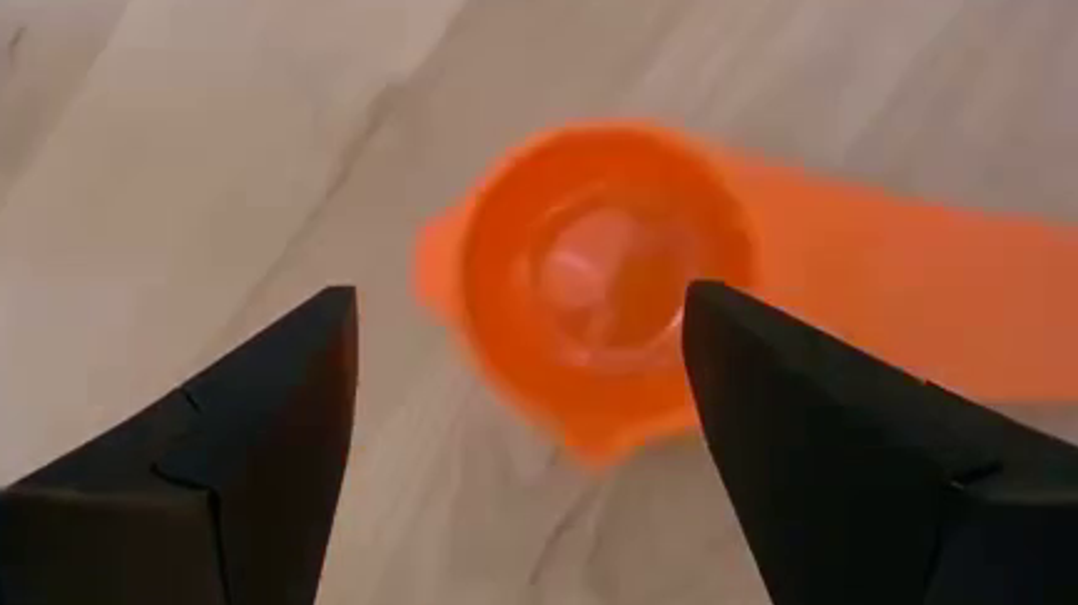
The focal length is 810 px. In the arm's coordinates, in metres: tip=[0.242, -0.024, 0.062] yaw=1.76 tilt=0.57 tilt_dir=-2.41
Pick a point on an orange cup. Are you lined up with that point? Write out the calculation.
Orange cup: pixel (1012, 304)
Going straight down, the gripper lands at: (598, 312)
Gap right in the image: about 0.074 m
Gap up in the image: about 0.002 m
Image right, in the arm's axes = (cos(yaw), sin(yaw)) = (cos(1.76), sin(1.76)) = (-0.188, 0.982)
Image up, in the arm's axes = (-sin(yaw), cos(yaw)) = (-0.982, -0.188)
Move = gap right * image right + gap up * image up = 0.074 * (-0.188, 0.982) + 0.002 * (-0.982, -0.188) = (-0.016, 0.072) m
Goal = tip + move = (0.242, -0.024) + (-0.016, 0.072) = (0.226, 0.048) m
Distance to move = sqrt((-0.016)^2 + 0.072^2) = 0.074 m
Lined up (within 0.02 m)? 0.074 >= 0.02, so no
